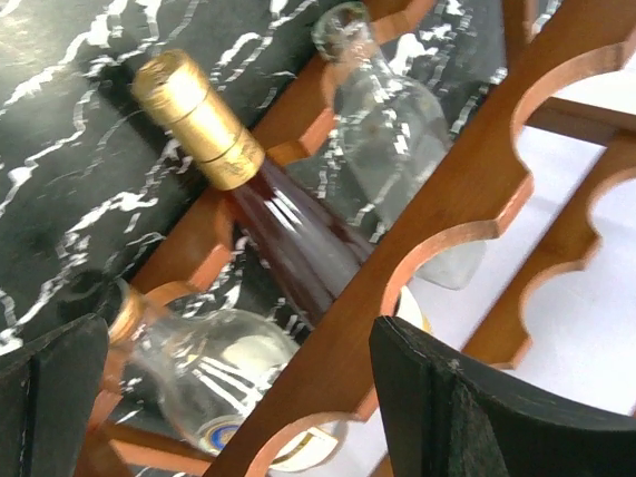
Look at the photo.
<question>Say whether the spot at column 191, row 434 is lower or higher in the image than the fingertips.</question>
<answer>lower</answer>
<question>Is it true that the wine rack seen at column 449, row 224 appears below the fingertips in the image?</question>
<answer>no</answer>
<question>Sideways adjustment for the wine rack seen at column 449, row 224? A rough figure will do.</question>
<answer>right: 0.08 meters</answer>
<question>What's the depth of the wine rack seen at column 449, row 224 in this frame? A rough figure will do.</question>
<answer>0.20 meters</answer>
